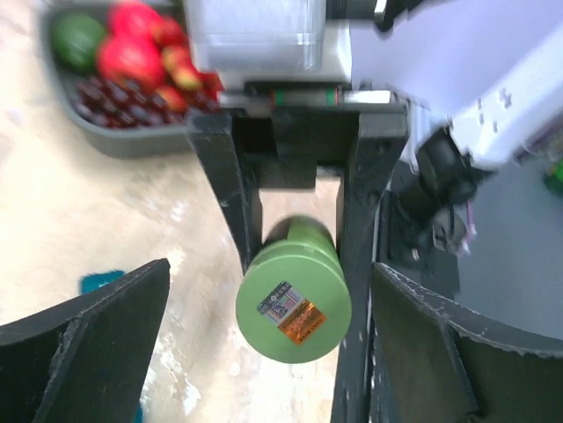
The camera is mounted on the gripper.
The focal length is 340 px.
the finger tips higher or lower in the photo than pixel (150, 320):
higher
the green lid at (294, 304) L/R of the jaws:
right
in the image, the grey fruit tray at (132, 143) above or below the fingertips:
above
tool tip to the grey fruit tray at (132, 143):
31.0 centimetres
